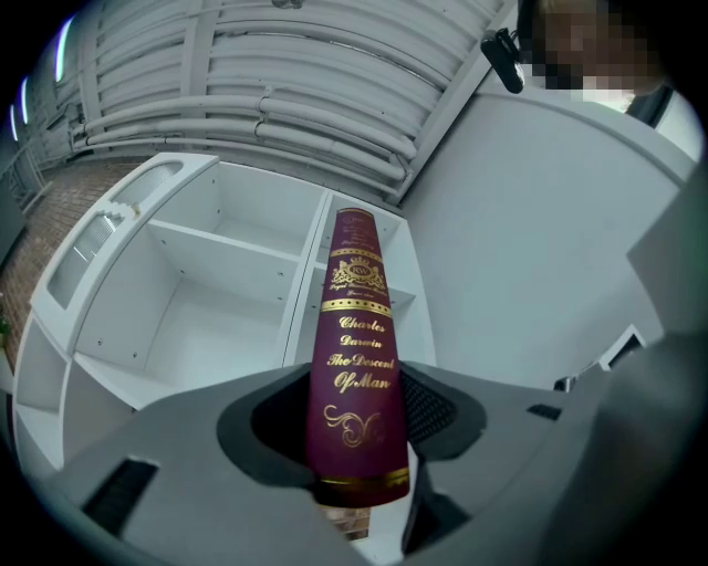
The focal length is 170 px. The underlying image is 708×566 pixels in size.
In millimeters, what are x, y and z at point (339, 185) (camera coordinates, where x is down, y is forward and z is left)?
(-728, 1136, 110)

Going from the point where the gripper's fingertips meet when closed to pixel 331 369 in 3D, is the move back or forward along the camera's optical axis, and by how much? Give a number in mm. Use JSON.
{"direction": "back", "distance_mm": 33}

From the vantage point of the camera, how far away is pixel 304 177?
104.0 cm

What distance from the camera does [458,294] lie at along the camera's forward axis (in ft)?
2.156

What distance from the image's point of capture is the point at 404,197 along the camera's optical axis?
130.9cm

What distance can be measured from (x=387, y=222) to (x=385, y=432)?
1.953 feet

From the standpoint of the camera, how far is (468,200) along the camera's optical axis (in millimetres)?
684

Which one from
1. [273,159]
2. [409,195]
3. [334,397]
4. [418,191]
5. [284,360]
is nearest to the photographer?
[334,397]

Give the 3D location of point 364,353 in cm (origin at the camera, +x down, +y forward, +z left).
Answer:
(3.5, 7.9, -0.5)

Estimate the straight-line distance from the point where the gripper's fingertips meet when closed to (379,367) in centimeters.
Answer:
3.5

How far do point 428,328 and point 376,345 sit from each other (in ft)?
1.066

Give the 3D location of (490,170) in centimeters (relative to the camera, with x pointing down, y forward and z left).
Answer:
(-52.7, 56.4, -64.2)

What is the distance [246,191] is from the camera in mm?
483

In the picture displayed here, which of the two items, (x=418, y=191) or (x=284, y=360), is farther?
(x=418, y=191)

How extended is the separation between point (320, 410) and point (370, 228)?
137 mm

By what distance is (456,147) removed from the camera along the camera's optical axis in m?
0.793

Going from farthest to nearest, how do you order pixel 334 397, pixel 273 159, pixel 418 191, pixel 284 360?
pixel 418 191 → pixel 273 159 → pixel 284 360 → pixel 334 397

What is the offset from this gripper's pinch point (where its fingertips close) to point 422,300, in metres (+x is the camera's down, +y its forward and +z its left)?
(-0.010, 0.285, -0.161)

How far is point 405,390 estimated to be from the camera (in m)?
0.078

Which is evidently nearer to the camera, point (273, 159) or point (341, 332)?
point (341, 332)

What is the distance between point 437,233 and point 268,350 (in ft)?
3.134

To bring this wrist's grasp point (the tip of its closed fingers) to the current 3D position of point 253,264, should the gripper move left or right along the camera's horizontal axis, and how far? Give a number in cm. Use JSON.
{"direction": "left", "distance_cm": 22.5}

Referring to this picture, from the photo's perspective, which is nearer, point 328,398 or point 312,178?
point 328,398

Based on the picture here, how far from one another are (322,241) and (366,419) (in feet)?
2.132

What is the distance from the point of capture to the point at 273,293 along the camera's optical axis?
0.426 meters

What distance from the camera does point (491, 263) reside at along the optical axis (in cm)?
53.5

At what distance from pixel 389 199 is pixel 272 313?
3.986 feet
